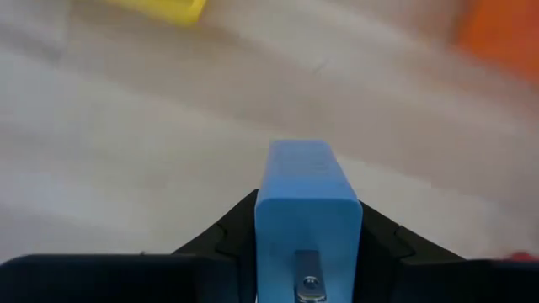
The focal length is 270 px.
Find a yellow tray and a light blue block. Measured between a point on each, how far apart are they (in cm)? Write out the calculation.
Yellow tray: at (178, 12), depth ≈ 17.3 cm
Light blue block: at (307, 209), depth ≈ 6.8 cm
Difference across the image ≈ 12.5 cm
Depth difference = 17.3 − 6.8 = 10.5 cm
Total distance = √(difference across the image² + depth difference²) = √(12.5² + 10.5²) = 16.3 cm
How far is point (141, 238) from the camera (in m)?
0.187
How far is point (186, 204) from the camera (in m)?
0.188
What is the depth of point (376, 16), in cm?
18.8
